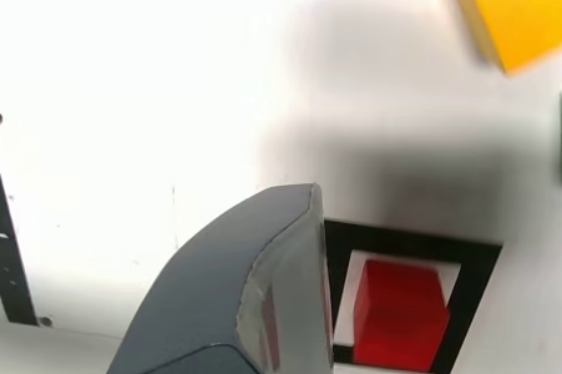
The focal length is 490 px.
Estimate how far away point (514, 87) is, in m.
0.22
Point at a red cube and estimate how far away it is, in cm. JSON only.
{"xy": [400, 307], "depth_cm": 23.8}
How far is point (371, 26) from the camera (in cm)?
20.6
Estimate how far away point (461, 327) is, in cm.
29.2
